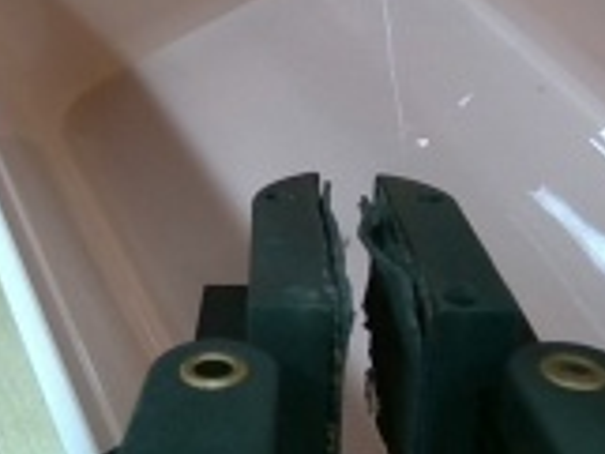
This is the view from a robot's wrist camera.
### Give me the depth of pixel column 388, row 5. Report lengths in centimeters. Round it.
Depth: 27 centimeters.

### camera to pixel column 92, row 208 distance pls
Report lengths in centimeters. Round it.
Looks like 24 centimeters.

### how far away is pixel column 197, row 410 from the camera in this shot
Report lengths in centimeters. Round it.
About 7 centimeters.

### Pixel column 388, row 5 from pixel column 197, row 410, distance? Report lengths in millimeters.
~226 millimeters

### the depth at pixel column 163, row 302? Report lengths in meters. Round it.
Close to 0.23 meters.

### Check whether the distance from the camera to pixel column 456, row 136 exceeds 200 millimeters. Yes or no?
Yes.

